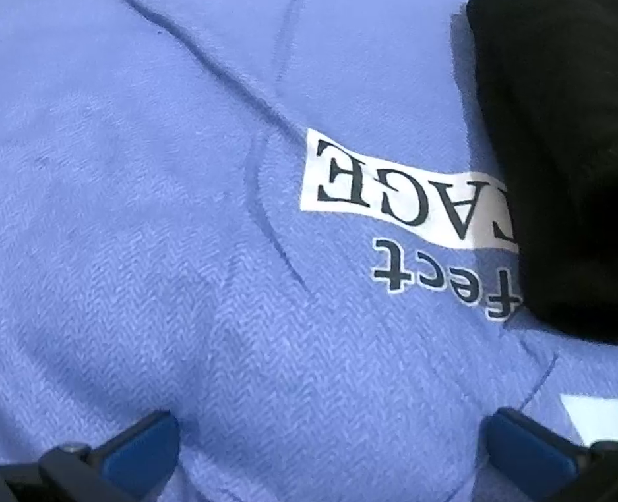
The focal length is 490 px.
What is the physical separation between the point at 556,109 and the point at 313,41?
13.3 cm

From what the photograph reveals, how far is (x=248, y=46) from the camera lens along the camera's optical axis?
218mm

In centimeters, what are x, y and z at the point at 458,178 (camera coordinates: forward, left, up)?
(18.8, -5.9, 3.0)

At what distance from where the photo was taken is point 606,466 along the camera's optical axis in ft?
0.250

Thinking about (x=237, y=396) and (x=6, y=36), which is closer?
(x=237, y=396)

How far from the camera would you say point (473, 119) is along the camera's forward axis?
0.209 meters

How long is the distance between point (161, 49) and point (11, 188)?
0.097 metres

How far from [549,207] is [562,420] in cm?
6.9

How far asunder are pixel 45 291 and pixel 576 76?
0.184 m

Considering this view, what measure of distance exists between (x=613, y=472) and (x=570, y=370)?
7.5cm

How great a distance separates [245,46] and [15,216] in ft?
0.418

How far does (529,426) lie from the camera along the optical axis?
4.29 inches

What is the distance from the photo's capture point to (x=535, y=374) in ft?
0.465

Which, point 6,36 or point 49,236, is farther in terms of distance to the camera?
point 6,36

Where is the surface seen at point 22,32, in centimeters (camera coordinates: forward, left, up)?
(23.4, 17.0, 13.3)

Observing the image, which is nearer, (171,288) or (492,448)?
(492,448)

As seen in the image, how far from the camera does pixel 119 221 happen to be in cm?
16.1

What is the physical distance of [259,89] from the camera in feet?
0.652

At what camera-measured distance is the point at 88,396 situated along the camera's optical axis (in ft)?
0.422

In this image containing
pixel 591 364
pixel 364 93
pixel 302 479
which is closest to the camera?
pixel 302 479

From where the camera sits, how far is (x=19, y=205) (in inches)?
6.41

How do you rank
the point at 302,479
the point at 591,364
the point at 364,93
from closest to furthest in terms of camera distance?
1. the point at 302,479
2. the point at 591,364
3. the point at 364,93

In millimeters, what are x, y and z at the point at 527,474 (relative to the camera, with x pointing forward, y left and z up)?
(103, -54, -54)
